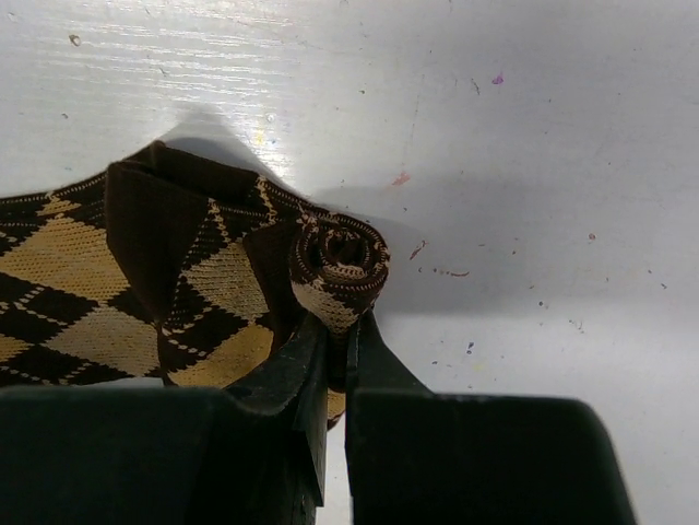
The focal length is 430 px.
point (208, 303) distance to camera:
0.15 metres
more distant of point (666, 454) / point (404, 298):
Point (666, 454)
point (265, 241) depth from viewpoint:
0.14 metres
closer to camera (point (647, 413) vs point (288, 206)):
Point (288, 206)
viewer distance to point (474, 163):
0.14 metres
point (288, 206) to point (208, 303) dist:
0.04 metres
